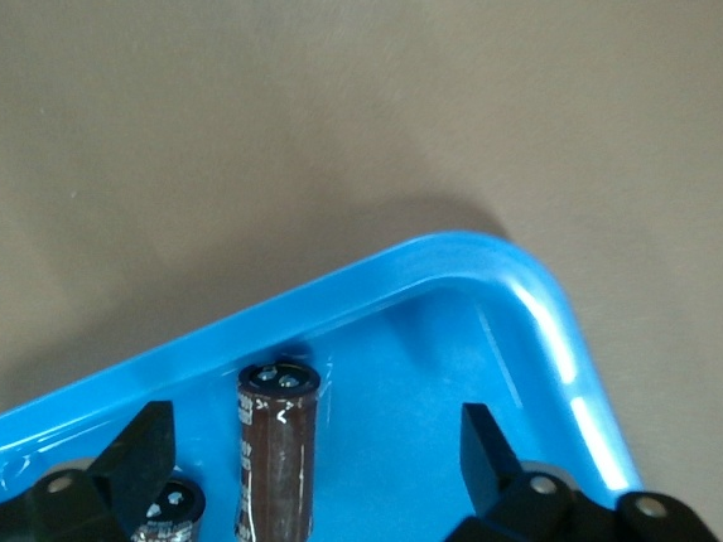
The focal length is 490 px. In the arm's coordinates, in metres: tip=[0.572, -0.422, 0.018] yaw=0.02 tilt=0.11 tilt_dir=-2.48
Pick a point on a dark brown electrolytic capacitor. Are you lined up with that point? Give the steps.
Dark brown electrolytic capacitor: at (278, 397)
Where the gripper would land: (321, 418)
Gap right in the image ≈ -0.013 m
Gap up in the image ≈ 0.012 m
Image right, in the arm's axes = (cos(yaw), sin(yaw)) = (cos(0.02), sin(0.02)) = (1.000, 0.020)
Image up, in the arm's axes = (-sin(yaw), cos(yaw)) = (-0.020, 1.000)
Move = gap right × image right + gap up × image up = -0.013 × (1.000, 0.020) + 0.012 × (-0.020, 1.000) = (-0.013, 0.012) m
Target = tip + move = (0.572, -0.422) + (-0.013, 0.012) = (0.559, -0.410) m
Distance to move = √((-0.013)² + 0.012²) = 0.018 m
Lined up (within 0.02 m)? 0.018 < 0.02, so yes
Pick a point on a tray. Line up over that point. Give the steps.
Tray: at (447, 320)
Where the gripper would land: (321, 418)
Gap right in the image ≈ 0.045 m
Gap up in the image ≈ 0.031 m
Image right, in the arm's axes = (cos(yaw), sin(yaw)) = (cos(0.02), sin(0.02)) = (1.000, 0.020)
Image up, in the arm's axes = (-sin(yaw), cos(yaw)) = (-0.020, 1.000)
Move = gap right × image right + gap up × image up = 0.045 × (1.000, 0.020) + 0.031 × (-0.020, 1.000) = (0.044, 0.032) m
Target = tip + move = (0.572, -0.422) + (0.044, 0.032) = (0.616, -0.390) m
Distance to move = √(0.044² + 0.032²) = 0.054 m
Lined up before the move (within 0.02 m)? 0.054 ≥ 0.02, so no
